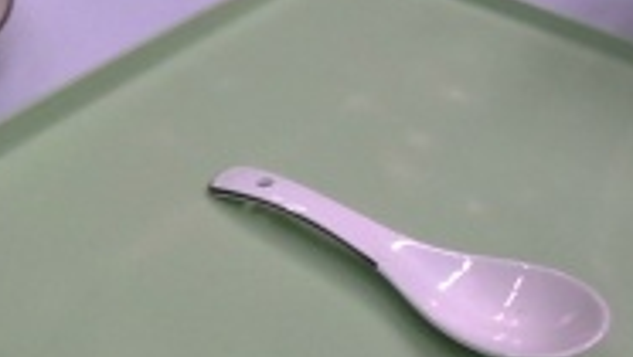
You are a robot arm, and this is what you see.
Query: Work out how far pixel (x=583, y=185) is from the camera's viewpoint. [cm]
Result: 31.7 cm
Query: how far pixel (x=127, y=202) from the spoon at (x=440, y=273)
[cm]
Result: 11.0 cm
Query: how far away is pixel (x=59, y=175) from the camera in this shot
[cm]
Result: 26.2 cm
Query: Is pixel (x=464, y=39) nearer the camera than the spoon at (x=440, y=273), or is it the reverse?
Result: The spoon at (x=440, y=273)
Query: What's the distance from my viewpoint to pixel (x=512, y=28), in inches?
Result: 16.5 in
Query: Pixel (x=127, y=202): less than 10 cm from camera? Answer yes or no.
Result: No
